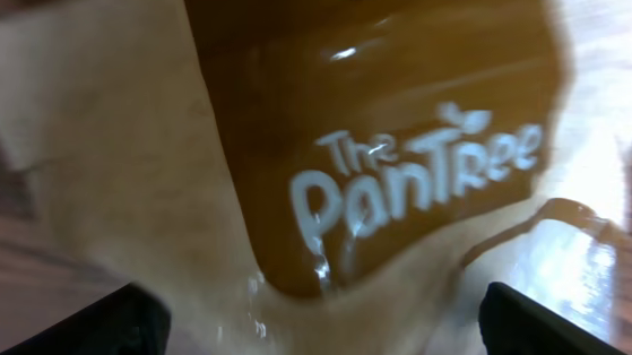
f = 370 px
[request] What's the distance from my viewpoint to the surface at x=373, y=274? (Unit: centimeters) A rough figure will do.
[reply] 11 cm
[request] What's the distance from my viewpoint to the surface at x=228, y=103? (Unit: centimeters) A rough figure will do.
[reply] 9 cm
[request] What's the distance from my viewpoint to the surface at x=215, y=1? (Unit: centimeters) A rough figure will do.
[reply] 8 cm
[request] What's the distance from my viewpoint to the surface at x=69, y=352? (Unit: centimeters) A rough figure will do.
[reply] 6 cm
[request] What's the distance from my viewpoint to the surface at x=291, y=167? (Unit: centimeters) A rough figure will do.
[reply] 10 cm
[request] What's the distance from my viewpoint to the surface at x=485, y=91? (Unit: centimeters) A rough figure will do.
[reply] 10 cm
